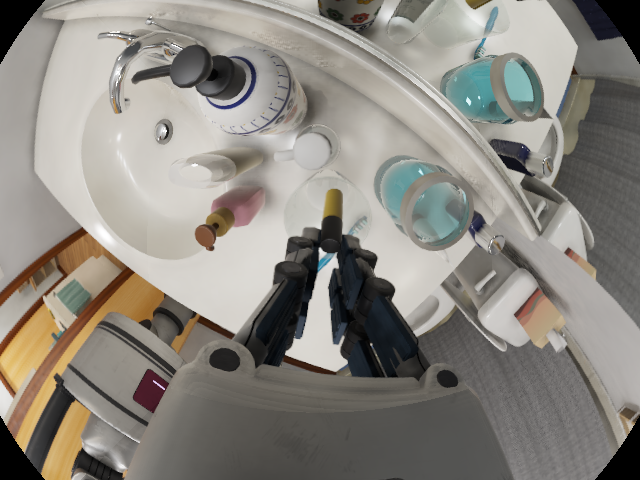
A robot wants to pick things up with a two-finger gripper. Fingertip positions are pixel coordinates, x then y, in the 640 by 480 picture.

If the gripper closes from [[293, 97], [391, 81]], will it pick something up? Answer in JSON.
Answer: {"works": false, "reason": "misses"}

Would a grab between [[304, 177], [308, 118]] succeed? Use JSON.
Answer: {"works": true}

